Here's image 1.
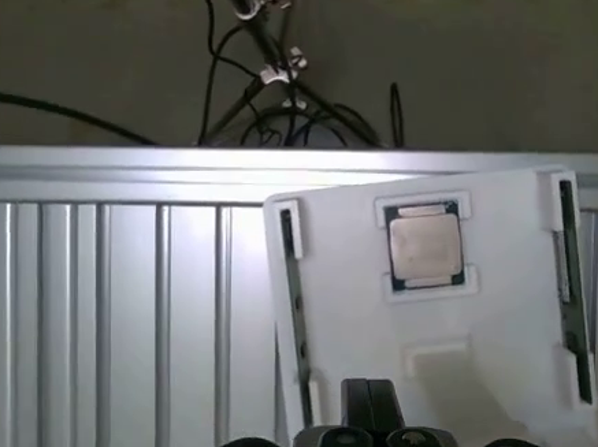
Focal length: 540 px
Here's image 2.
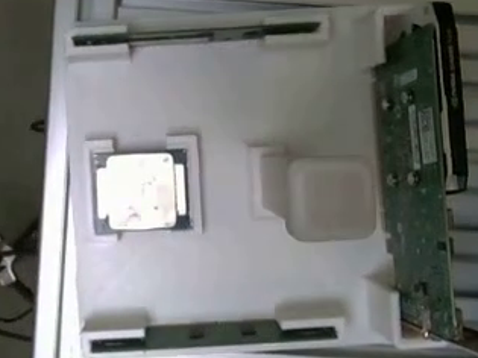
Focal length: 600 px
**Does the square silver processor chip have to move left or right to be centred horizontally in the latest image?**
right

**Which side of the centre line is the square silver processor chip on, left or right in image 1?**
right

